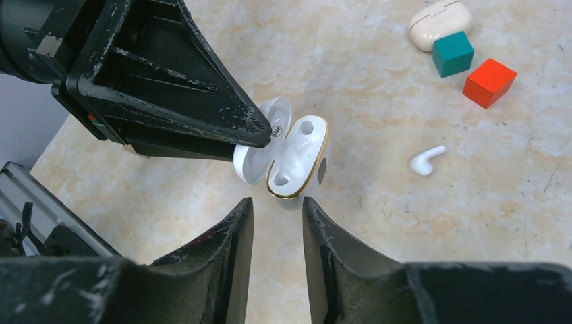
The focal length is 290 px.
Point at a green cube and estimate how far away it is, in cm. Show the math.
Pixel: (453, 52)
Opposite edges: (447, 36), (459, 72)
Size in pixels = √((459 − 447)² + (72 − 36)²) = 38 px
Real size ≈ 3.4 cm
Depth = focal length × real size / size in pixels = 290 × 3.4 / 38 = 25.9 cm
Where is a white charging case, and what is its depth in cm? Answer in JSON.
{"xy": [295, 155], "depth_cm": 15.7}
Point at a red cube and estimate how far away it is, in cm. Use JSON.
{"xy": [489, 80], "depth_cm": 23.4}
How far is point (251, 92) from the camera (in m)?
0.35
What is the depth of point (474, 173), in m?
0.24
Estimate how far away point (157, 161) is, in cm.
36.5
